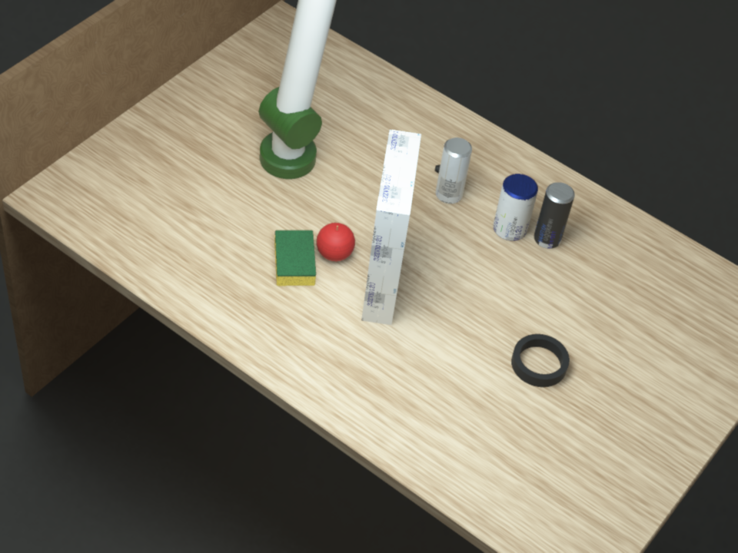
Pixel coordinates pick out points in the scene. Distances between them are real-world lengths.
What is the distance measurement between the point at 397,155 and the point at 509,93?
1.57 meters

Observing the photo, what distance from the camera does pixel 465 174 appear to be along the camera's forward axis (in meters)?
2.60

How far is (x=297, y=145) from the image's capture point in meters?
2.59

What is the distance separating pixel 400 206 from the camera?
7.323ft

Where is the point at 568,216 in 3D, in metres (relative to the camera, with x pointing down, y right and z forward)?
(-0.110, 0.369, 2.549)

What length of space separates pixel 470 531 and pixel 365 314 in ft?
1.47

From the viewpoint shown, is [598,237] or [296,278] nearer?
[296,278]

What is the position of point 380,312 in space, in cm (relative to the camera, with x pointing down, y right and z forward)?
(6.4, 2.1, 242.4)

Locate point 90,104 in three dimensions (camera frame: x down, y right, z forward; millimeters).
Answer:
(-327, -531, 2623)

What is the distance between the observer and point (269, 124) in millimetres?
2588

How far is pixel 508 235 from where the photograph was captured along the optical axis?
2.59 meters

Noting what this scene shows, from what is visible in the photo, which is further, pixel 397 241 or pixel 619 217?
pixel 619 217

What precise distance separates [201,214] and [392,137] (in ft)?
1.46

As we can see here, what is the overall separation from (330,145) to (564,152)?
3.706 ft

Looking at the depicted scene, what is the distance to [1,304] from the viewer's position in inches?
125.47

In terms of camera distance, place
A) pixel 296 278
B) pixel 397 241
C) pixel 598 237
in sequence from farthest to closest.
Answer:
pixel 598 237 → pixel 296 278 → pixel 397 241

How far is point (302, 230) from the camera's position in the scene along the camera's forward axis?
99.53 inches

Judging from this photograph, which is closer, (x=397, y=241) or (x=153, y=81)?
(x=397, y=241)

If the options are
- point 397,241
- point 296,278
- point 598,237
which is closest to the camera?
point 397,241

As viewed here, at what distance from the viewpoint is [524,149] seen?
2766mm

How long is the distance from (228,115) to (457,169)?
0.49 metres

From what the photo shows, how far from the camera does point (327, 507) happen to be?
2.92m

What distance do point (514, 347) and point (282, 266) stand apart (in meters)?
0.44
